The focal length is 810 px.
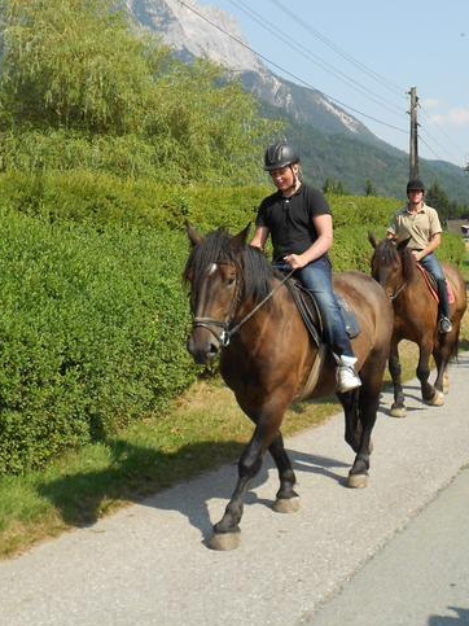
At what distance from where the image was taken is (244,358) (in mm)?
5890

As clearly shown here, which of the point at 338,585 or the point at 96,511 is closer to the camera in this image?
the point at 338,585

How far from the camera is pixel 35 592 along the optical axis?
15.1 feet

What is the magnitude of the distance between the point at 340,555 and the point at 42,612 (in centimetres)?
188

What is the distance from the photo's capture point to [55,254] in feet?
27.0

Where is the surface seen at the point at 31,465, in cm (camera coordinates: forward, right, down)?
(641, -158, 118)

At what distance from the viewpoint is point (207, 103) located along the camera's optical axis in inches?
971

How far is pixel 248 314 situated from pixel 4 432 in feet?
6.57

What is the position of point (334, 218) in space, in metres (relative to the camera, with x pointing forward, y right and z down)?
(19.56, 2.45, -2.31)

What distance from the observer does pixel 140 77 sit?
868 inches

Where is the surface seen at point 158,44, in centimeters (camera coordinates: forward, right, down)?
(2477, -237, -838)

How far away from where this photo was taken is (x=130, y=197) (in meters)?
12.3

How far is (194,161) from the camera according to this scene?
23115mm

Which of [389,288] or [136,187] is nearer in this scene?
[389,288]

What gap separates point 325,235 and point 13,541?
3.13 metres

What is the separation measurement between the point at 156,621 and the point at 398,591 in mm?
1372

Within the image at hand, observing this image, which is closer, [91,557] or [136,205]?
[91,557]

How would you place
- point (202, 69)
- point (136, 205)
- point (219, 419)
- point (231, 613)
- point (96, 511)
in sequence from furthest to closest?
point (202, 69) > point (136, 205) > point (219, 419) > point (96, 511) > point (231, 613)

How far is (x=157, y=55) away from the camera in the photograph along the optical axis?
81.3ft

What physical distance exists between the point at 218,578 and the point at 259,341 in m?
1.71

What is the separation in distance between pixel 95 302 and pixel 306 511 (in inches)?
107

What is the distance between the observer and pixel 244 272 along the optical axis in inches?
221

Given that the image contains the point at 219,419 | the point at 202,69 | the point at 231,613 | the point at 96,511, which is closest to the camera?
the point at 231,613
